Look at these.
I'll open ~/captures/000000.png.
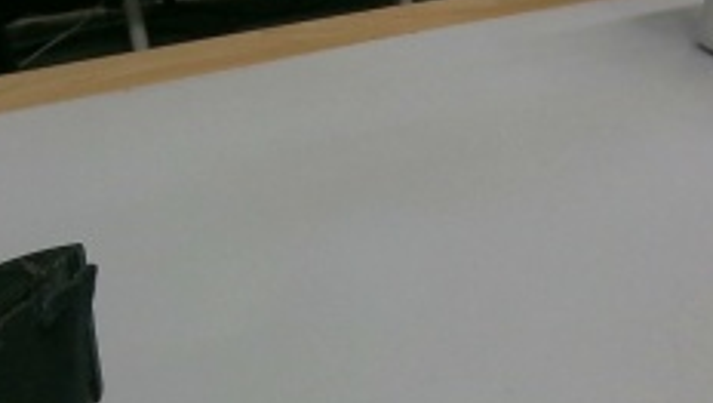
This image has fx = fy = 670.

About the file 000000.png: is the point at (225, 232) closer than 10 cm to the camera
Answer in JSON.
{"answer": false}
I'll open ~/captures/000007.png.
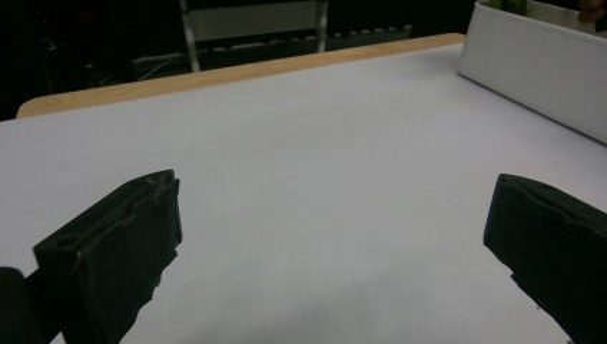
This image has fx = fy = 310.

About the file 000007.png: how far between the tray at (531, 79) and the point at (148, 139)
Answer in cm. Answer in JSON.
{"answer_cm": 44.2}
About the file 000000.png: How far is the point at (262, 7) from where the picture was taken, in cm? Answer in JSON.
{"answer_cm": 218.6}
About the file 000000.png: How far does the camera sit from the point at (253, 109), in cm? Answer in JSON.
{"answer_cm": 39.2}
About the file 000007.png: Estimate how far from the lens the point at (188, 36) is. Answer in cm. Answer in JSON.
{"answer_cm": 155.1}
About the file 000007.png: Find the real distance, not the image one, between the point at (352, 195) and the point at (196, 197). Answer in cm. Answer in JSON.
{"answer_cm": 13.0}
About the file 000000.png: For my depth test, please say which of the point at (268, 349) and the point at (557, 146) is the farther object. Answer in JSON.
{"answer": "point at (557, 146)"}
